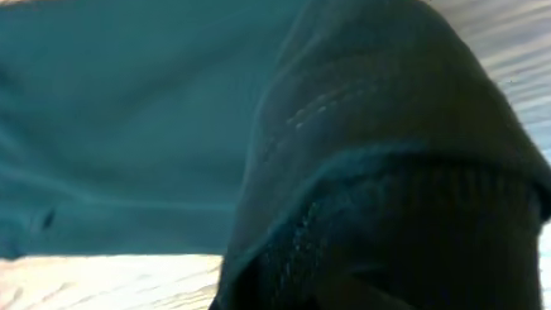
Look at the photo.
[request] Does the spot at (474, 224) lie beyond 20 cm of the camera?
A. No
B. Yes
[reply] A.
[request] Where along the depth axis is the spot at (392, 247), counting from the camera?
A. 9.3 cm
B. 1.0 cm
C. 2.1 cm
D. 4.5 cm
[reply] A.
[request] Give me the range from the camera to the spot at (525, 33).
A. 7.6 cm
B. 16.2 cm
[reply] B.
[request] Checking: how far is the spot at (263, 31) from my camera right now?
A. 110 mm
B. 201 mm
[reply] B.
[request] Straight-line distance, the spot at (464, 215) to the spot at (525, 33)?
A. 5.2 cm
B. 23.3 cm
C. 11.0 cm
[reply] C.
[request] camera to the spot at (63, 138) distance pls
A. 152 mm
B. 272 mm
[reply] B.
